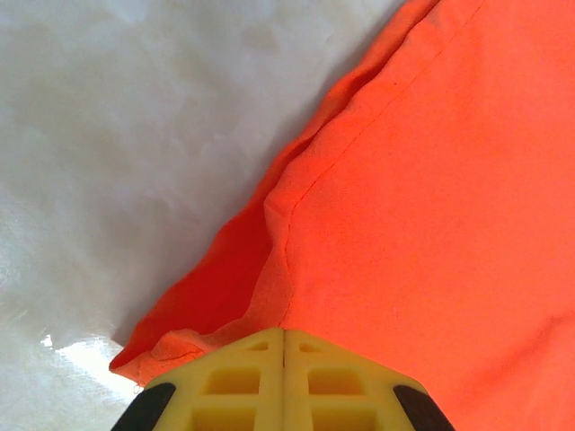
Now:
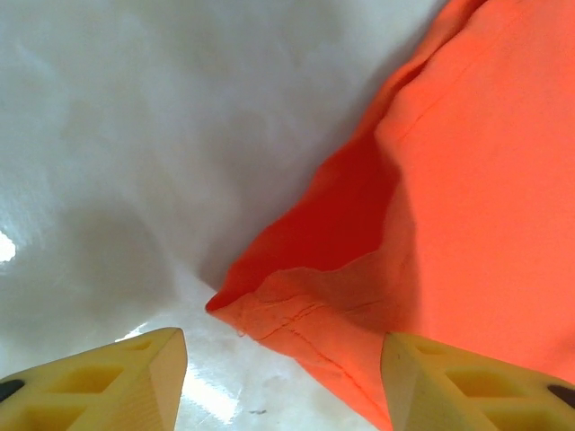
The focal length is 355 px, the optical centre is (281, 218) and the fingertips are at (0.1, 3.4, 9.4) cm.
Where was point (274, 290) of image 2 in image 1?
[167, 350]
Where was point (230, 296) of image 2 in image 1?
[130, 355]
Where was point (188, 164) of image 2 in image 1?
[94, 250]
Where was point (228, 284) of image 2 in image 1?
[131, 343]
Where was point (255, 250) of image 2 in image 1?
[156, 312]
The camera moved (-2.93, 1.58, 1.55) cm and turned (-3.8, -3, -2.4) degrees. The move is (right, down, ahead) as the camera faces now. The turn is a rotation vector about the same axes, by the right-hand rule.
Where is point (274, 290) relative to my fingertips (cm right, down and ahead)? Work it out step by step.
Match in image 1: (167, 350)
Lens distortion: small
With the camera's turn undone = (167, 350) rotated by (3.8, 3, 2.4) degrees = (185, 318)
Parallax in x = 185 - 274 = -89 px
Pixels from centre = 185 - 281 = -96 px
Depth = (focal length * move right - pixels from centre * move ahead) / parallax = (355 * (-2.93) - (-96) * 1.55) / (-89) = (-1040.15 - (-148.8)) / (-89) = -891.35 / (-89) = 10.0 cm
Right of the camera = (x - centre x) * depth / focal length = (274 - 281) * 10.0 / 355 = -0.2 cm
Down from the camera = (y - centre y) * depth / focal length = (290 - 218) * 10.0 / 355 = 2.0 cm
Offset = (right, down, depth) - fingertips = (-0.2, 2.0, 10.0) - (0.1, 3.4, 9.4) = (-0.3, -1.4, 0.6) cm
Would the fingertips close on that exact spot? maybe
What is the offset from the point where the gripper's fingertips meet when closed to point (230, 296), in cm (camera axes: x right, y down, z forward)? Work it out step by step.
Match in image 1: (130, 355)
Lens distortion: small
With the camera's turn undone = (130, 355) rotated by (3.8, 3, 2.4) degrees = (150, 320)
Parallax in x = 150 - 230 = -80 px
Pixels from centre = 150 - 281 = -131 px
Depth = (focal length * move right - pixels from centre * move ahead) / parallax = (355 * (-2.93) - (-131) * 1.55) / (-80) = (-1040.15 - (-203.05)) / (-80) = -837.1 / (-80) = 10.5 cm
Right of the camera = (x - centre x) * depth / focal length = (230 - 281) * 10.5 / 355 = -1.5 cm
Down from the camera = (y - centre y) * depth / focal length = (296 - 218) * 10.5 / 355 = 2.3 cm
Offset = (right, down, depth) - fingertips = (-1.5, 2.3, 10.5) - (0.1, 3.4, 9.4) = (-1.6, -1.1, 1.1) cm
Would the fingertips close on that exact spot? maybe
